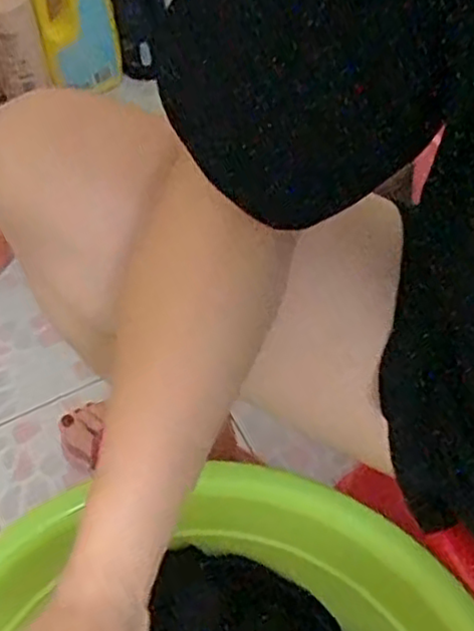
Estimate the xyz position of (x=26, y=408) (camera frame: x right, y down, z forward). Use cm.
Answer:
(-26.0, 11.5, 85.4)

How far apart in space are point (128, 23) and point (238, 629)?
922 millimetres

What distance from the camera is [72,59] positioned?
112.0 cm

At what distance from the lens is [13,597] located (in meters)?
0.570

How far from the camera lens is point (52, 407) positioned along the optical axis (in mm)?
841

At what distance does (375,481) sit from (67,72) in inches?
33.41

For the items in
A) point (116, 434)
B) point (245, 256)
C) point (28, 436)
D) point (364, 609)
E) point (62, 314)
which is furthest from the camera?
point (28, 436)

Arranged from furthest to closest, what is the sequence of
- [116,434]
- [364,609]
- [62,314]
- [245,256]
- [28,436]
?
1. [28,436]
2. [364,609]
3. [62,314]
4. [245,256]
5. [116,434]

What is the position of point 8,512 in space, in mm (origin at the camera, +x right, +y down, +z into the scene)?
(-257, 222, 770)

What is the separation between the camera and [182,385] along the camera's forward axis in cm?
37.5

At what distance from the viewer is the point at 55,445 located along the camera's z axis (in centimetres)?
81.3

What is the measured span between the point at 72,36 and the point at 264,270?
855mm

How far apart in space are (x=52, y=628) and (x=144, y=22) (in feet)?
3.414

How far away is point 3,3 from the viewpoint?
100.8 cm

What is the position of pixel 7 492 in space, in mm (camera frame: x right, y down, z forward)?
(-262, 202, 783)

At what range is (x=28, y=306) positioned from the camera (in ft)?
3.065

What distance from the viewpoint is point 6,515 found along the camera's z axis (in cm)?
76.7

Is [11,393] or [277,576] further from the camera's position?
[11,393]

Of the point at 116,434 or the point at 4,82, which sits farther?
the point at 4,82

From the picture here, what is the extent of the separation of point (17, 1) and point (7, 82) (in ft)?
0.389

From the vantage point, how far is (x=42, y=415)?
0.835 meters

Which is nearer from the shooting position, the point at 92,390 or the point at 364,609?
the point at 364,609

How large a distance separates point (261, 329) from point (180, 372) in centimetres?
5.6
